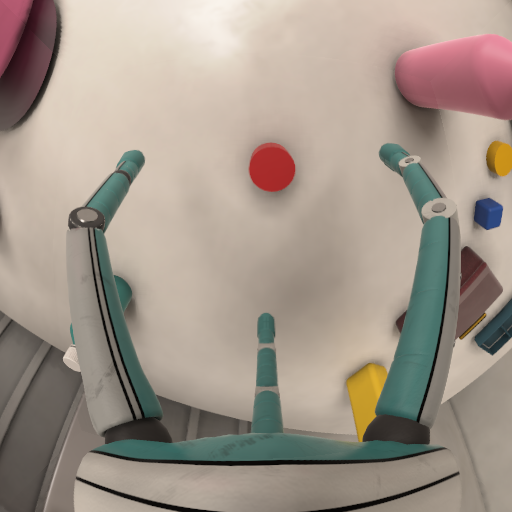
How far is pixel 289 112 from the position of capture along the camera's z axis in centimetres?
23.3

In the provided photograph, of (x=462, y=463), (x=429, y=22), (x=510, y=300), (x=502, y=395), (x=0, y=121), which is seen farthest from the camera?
(x=502, y=395)

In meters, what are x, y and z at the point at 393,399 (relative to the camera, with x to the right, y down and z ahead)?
(0.028, 0.030, 0.042)

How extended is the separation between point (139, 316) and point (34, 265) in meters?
0.224

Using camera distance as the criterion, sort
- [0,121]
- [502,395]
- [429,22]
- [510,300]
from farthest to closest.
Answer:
[502,395]
[510,300]
[0,121]
[429,22]

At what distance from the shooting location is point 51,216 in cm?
29.3

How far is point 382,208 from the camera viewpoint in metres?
0.286

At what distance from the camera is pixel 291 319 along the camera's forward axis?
15.14 inches

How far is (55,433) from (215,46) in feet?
2.583

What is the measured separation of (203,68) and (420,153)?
10.18 inches

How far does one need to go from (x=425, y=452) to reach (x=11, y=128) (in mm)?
473

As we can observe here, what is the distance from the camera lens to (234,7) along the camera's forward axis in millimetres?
171

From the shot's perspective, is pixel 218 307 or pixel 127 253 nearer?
pixel 127 253

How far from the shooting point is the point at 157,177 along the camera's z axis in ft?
0.887

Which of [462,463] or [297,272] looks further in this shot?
[462,463]

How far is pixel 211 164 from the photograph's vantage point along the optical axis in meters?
0.264

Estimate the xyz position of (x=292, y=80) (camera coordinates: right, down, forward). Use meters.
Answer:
(0.036, -0.175, 0.214)

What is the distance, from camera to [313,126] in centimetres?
24.0

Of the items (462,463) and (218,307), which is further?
(462,463)

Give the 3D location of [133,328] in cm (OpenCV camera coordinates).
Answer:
(-21.6, 12.8, 40.8)

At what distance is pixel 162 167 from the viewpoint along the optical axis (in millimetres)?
264

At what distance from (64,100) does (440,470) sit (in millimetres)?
391

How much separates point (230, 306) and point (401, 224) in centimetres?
26.4
